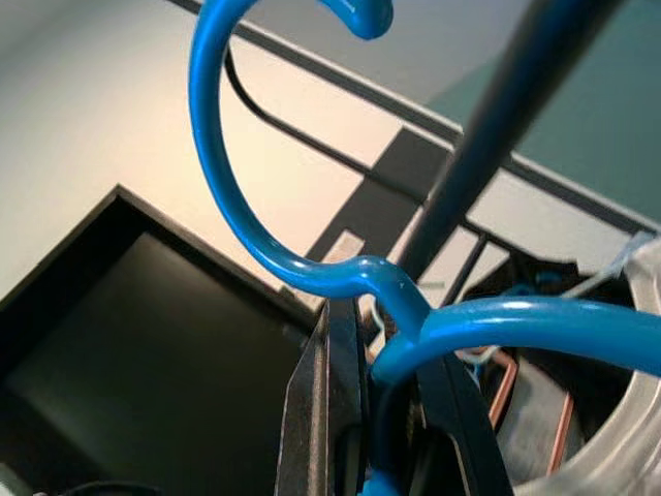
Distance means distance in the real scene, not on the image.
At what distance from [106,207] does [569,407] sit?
1.526 metres

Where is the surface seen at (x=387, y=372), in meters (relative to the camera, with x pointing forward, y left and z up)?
(0.068, -0.009, -0.021)

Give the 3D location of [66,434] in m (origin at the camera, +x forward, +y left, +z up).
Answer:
(1.190, 0.766, -0.554)

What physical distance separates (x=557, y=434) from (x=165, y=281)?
4.141ft

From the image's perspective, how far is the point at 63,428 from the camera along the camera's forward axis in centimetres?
119.6

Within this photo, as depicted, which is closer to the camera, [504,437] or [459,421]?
[459,421]

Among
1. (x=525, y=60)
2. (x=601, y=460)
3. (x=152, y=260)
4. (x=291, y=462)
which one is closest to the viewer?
(x=291, y=462)

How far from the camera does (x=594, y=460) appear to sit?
0.273 metres

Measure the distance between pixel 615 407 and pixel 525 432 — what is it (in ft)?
0.239

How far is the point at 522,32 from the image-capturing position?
111 millimetres

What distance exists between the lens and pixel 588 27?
0.100 meters

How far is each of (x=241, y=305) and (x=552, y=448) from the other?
3.594 feet

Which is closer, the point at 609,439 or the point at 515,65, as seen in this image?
the point at 515,65

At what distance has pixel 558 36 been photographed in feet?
0.339

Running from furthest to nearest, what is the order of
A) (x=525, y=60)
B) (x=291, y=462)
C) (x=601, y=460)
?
(x=601, y=460) → (x=525, y=60) → (x=291, y=462)

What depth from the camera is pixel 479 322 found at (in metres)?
0.058

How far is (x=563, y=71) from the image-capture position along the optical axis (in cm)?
11.3

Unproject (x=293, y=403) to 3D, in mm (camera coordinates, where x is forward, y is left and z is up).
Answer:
(70, 6, -27)

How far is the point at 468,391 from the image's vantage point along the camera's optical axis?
0.234 feet

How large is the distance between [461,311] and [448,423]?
0.019m

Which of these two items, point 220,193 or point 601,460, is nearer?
point 220,193

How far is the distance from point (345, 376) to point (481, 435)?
2.3cm

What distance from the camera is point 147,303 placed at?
1340 millimetres
